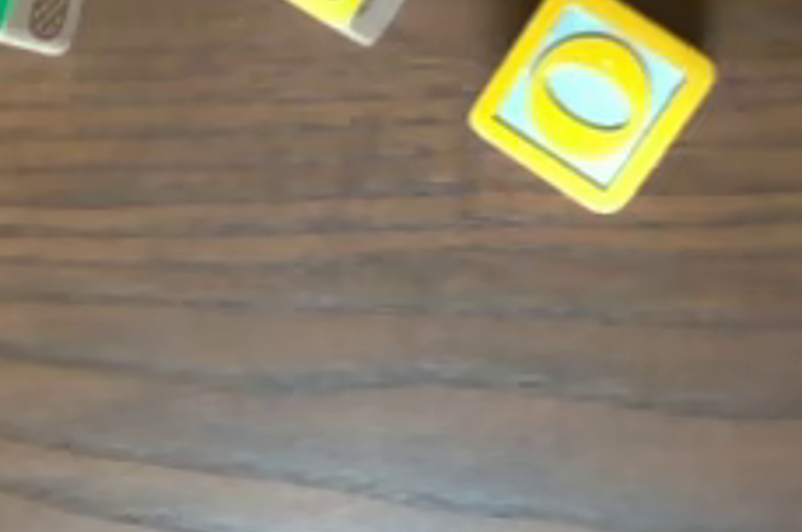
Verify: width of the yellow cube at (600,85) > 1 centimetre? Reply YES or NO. YES.
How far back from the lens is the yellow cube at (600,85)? Approximately 18.4 centimetres.
